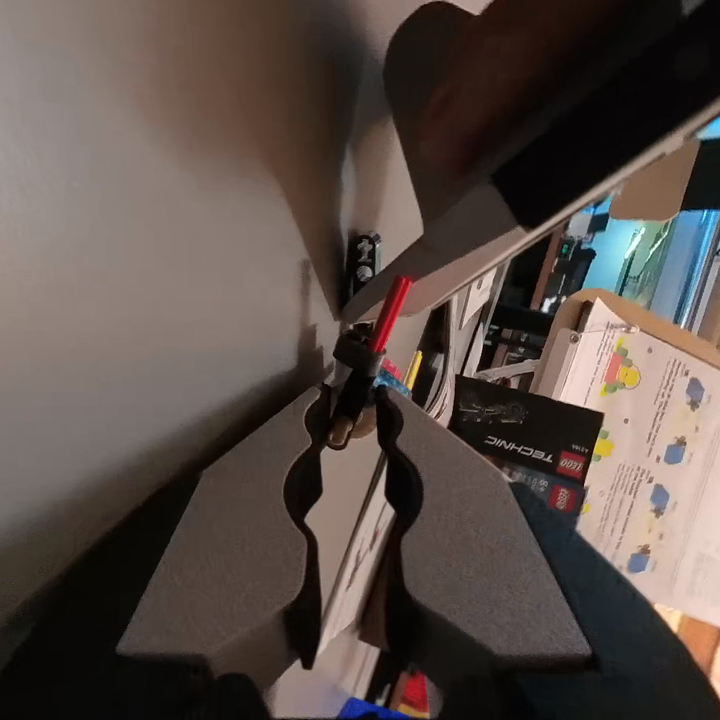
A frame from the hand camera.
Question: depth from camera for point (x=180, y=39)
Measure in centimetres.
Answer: Roughly 7.6 cm.

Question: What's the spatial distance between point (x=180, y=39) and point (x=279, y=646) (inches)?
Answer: Approximately 3.6 in.

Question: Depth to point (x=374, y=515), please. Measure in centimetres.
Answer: 30.1 cm, roughly.

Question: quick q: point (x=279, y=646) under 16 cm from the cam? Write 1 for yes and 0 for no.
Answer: 1

